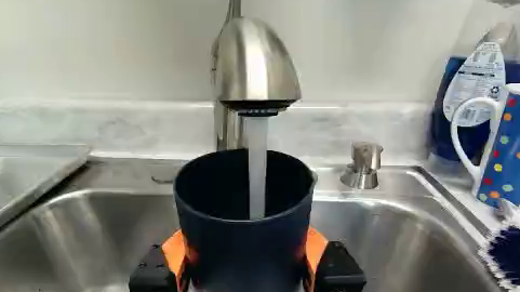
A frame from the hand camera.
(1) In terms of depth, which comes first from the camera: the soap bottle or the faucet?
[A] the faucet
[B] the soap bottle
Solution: [A] the faucet
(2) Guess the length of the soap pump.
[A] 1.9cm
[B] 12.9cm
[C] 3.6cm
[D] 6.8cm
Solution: [D] 6.8cm
